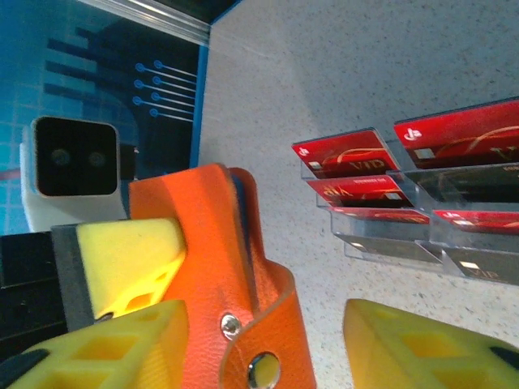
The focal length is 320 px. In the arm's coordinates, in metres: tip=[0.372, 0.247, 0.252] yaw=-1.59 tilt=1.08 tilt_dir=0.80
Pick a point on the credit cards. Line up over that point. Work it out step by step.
Credit cards: at (349, 154)
Going straight down, the gripper lands at: (265, 315)
Gap right in the image ~ -0.075 m, ignoring height (the point only appears right of the landing spot because of the viewpoint)
Gap up in the image ~ 0.096 m
Image right, in the arm's axes = (cos(yaw), sin(yaw)) = (cos(-1.59), sin(-1.59)) = (-0.019, -1.000)
Image up, in the arm's axes = (-sin(yaw), cos(yaw)) = (1.000, -0.019)
Move = gap right * image right + gap up * image up = -0.075 * (-0.019, -1.000) + 0.096 * (1.000, -0.019) = (0.097, 0.073) m
New position = tip + move = (0.372, 0.247) + (0.097, 0.073) = (0.469, 0.320) m
Distance to move = sqrt(0.097**2 + 0.073**2) = 0.121 m
Already lined up (within 0.02 m)? 0.121 >= 0.02, so no
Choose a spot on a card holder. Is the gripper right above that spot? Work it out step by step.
Card holder: at (212, 267)
Going straight down, the gripper lands at: (265, 315)
Gap right in the image ~ -0.014 m
Gap up in the image ~ 0.014 m
Image right, in the arm's axes = (cos(yaw), sin(yaw)) = (cos(-1.59), sin(-1.59)) = (-0.019, -1.000)
Image up, in the arm's axes = (-sin(yaw), cos(yaw)) = (1.000, -0.019)
Move = gap right * image right + gap up * image up = -0.014 * (-0.019, -1.000) + 0.014 * (1.000, -0.019) = (0.014, 0.014) m
New position = tip + move = (0.372, 0.247) + (0.014, 0.014) = (0.386, 0.261) m
Distance to move = sqrt(0.014**2 + 0.014**2) = 0.01980 m
Lined up (within 0.02 m)? 0.01980 < 0.02, so yes
